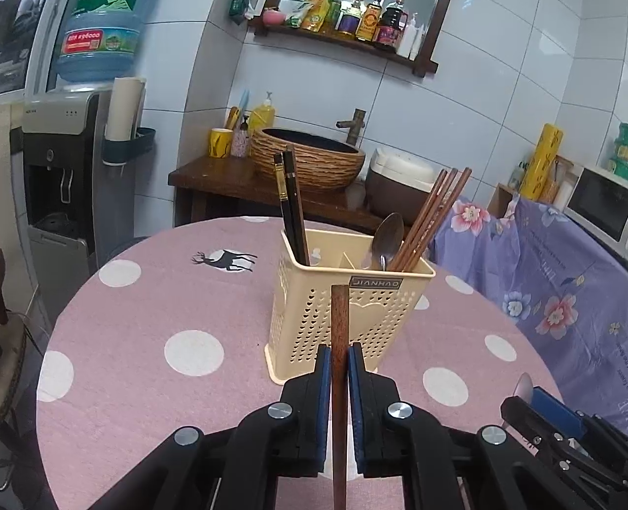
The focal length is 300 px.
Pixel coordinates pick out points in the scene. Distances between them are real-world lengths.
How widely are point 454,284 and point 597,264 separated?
0.536 m

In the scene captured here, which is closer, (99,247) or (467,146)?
(99,247)

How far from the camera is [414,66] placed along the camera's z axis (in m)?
0.984

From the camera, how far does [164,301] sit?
0.370 m

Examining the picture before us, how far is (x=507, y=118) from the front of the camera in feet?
3.555

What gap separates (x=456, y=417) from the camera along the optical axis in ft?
0.996

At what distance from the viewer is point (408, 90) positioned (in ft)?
3.569

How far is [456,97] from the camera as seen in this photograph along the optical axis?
107.8cm

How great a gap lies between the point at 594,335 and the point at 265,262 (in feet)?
2.847

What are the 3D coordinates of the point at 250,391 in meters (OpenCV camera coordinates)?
(-0.069, 0.142, 0.289)

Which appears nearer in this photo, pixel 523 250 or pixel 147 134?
pixel 147 134

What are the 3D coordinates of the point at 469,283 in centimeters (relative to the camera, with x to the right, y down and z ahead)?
(48.9, 8.6, 86.4)

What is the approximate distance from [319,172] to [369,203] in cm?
17.5

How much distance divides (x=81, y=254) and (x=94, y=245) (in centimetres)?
5.4

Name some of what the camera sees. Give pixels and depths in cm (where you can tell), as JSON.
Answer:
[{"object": "metal spoon", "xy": [385, 240], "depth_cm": 31.4}, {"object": "brown wooden chopstick", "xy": [339, 319], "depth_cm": 11.8}, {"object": "sink counter", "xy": [309, 161], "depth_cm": 83.7}, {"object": "water dispenser", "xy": [73, 172]}, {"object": "purple flowered cover", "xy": [585, 289], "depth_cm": 61.7}]

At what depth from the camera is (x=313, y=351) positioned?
29.6 centimetres

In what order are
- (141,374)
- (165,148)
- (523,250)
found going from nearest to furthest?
(141,374), (165,148), (523,250)

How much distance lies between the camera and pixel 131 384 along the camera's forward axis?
25.2 cm
